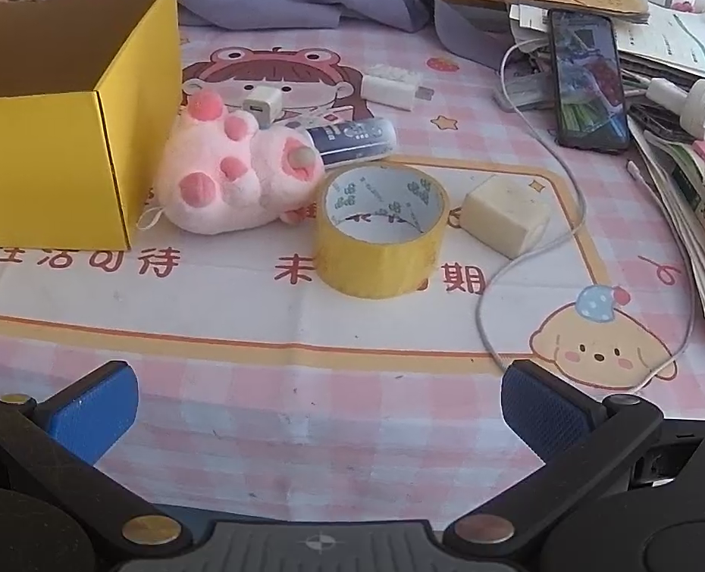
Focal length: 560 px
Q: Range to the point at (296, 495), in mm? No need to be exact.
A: 334 mm
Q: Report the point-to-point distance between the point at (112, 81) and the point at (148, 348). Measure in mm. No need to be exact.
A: 155 mm
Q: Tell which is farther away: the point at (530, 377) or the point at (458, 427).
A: the point at (458, 427)
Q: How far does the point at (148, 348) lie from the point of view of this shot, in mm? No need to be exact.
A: 302 mm
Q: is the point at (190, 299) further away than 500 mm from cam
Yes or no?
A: no
